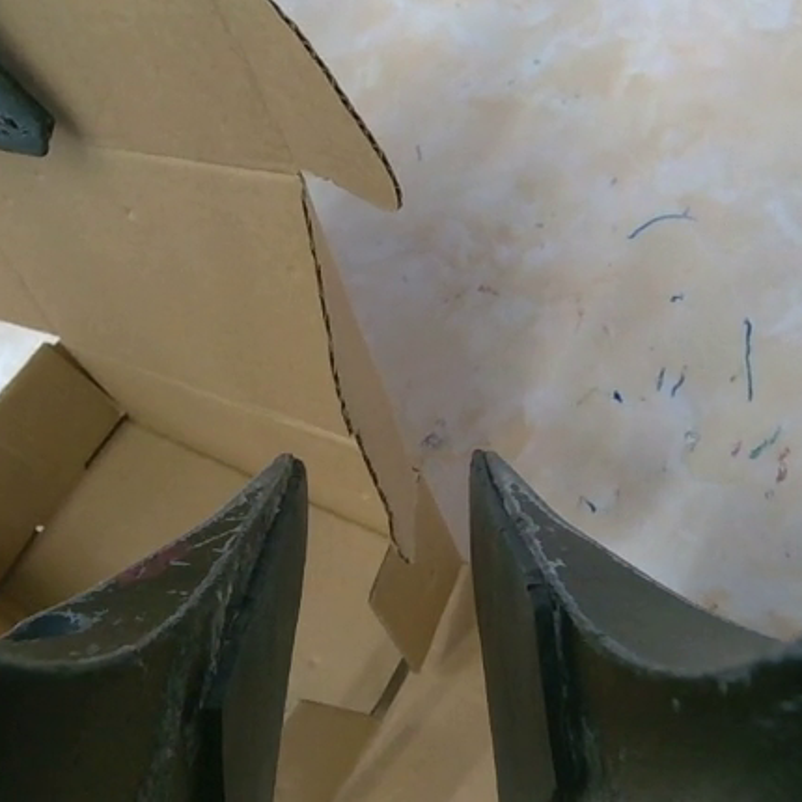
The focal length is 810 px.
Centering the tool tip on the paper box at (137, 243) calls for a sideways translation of 2.8 inches left.
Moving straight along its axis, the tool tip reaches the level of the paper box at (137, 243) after 3.4 inches.
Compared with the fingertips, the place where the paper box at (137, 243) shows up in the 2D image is higher.
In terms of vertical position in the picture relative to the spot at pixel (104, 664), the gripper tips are further up.
